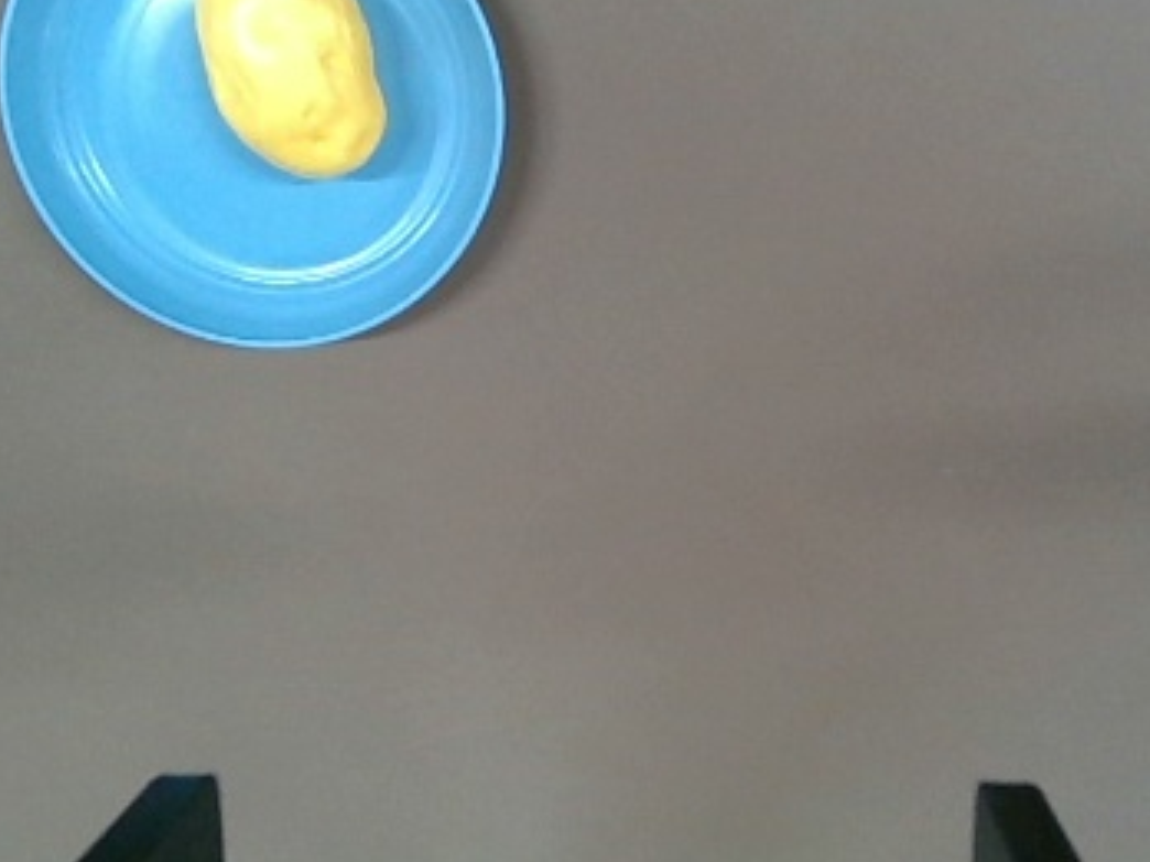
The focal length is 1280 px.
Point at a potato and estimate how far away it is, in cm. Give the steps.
Position in the image: (295, 51)
Edges: (211, 79), (372, 43)
Size in the image = √((372 - 211)² + (79 - 43)²) = 165 px
Actual size ≈ 6.1 cm
Distance from the camera = focal length · actual size / size in the image = 1280 · 6.1 / 165 = 47.3 cm
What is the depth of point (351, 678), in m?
0.61
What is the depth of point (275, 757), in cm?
62.3
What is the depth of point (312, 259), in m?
0.54
